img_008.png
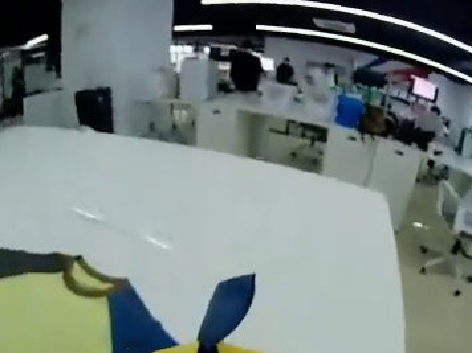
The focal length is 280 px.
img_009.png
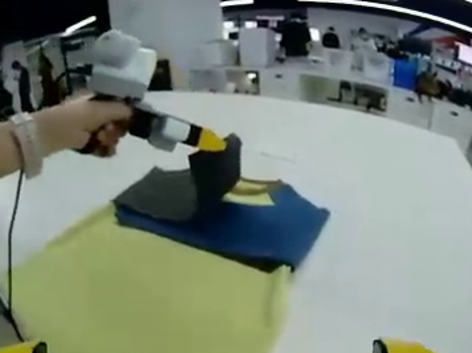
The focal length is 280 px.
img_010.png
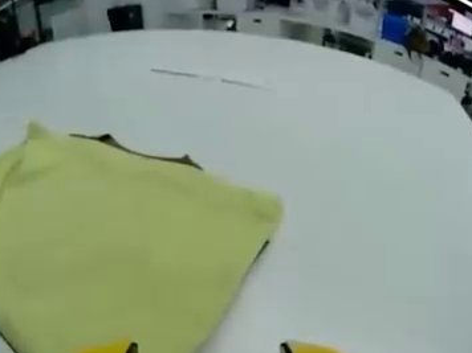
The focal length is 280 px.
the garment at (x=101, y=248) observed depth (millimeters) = 190
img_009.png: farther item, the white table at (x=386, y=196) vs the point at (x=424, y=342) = white table at (x=386, y=196)
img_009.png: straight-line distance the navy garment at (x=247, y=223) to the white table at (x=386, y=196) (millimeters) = 279
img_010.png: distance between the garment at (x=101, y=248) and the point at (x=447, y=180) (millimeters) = 404
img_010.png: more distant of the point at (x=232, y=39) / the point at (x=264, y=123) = point at (x=232, y=39)
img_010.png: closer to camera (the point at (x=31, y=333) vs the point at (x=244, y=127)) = point at (x=31, y=333)
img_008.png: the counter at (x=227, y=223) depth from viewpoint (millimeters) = 631
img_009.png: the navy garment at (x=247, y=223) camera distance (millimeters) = 403
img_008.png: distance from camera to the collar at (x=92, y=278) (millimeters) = 413
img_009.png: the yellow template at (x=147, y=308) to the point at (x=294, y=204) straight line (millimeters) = 276
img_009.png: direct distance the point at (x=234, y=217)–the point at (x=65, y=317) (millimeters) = 271
